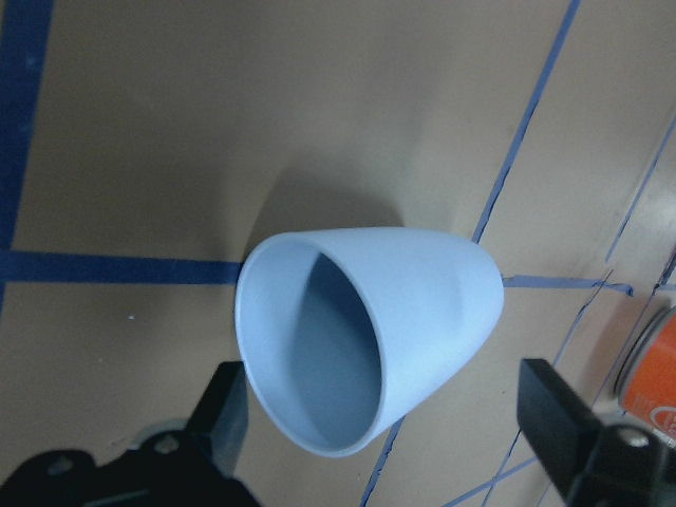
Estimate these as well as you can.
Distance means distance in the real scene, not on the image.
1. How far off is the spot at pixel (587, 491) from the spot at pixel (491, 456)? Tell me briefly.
About 46.0 centimetres.
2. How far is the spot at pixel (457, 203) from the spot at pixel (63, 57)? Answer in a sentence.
It comes to 20.0 centimetres.
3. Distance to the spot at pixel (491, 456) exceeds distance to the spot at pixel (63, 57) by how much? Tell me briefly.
36.3 centimetres.
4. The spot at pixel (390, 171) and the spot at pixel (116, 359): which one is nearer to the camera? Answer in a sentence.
The spot at pixel (116, 359) is nearer.
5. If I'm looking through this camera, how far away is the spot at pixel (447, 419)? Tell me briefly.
Maybe 38.6 centimetres.
